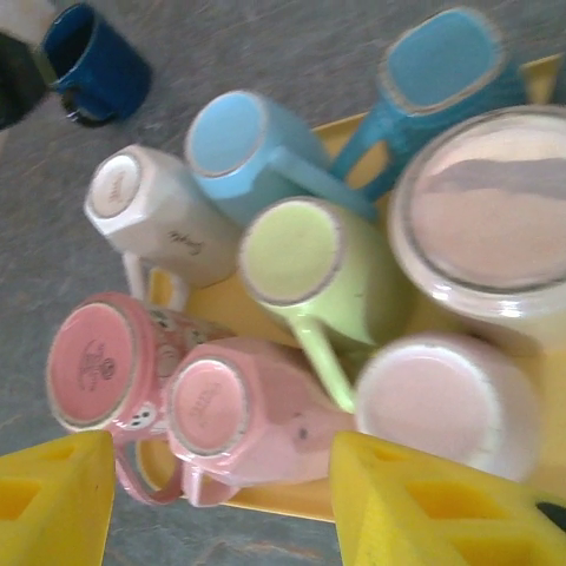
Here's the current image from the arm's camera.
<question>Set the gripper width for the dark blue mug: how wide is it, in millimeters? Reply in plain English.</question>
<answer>116 mm wide.</answer>
